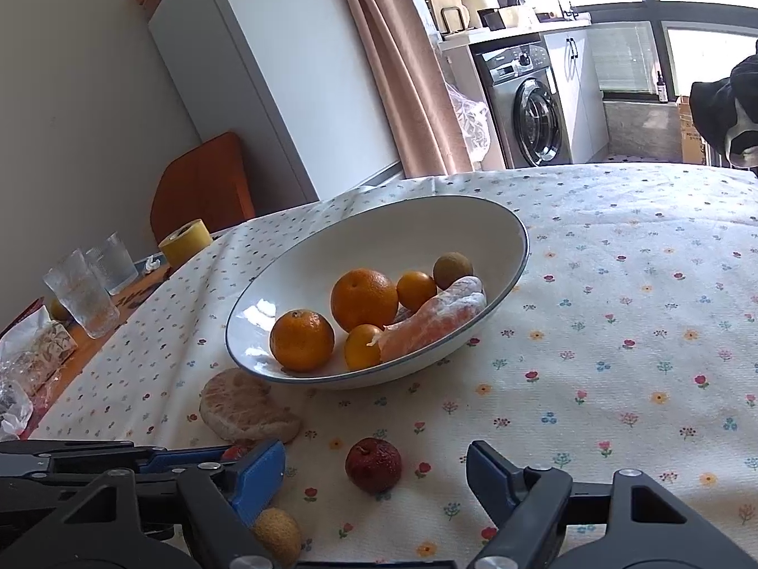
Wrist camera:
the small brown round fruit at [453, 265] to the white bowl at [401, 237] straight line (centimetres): 9
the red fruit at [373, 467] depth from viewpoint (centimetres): 17
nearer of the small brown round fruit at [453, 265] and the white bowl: small brown round fruit
